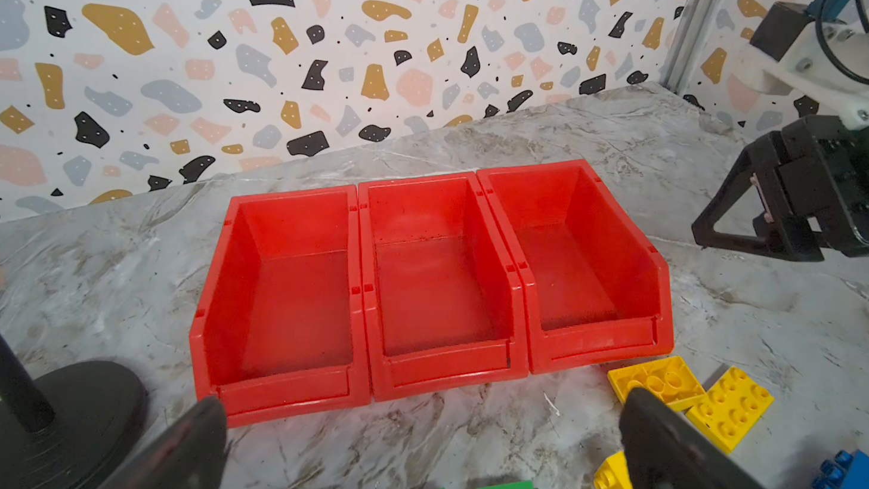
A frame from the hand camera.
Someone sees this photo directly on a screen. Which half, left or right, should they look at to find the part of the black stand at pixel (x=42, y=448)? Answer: left
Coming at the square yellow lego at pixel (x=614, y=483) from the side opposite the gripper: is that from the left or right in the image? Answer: right
